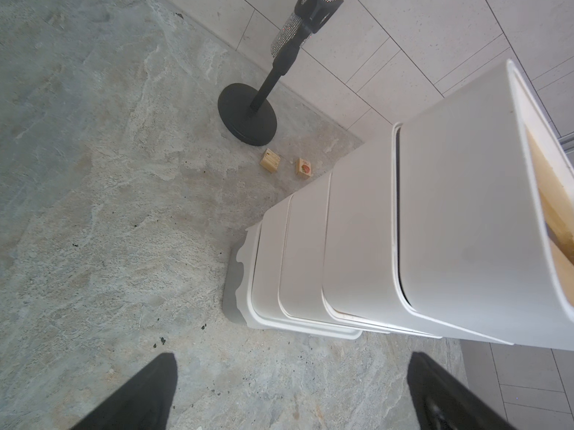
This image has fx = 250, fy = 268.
Prompt: Robot, how far forward along the tool axis is the microphone near (247, 113) from your fingertips?
Response: 15.9 inches

Prompt: Looking at the image, how far left or right of the fingertips is the small wooden cube near (271, 159)?
Response: 1.6 inches to the left

Prompt: What planar nudge makes the fingers point straight at the microphone near (247, 113)?
Response: 3.3 inches to the left, then 1.9 inches up

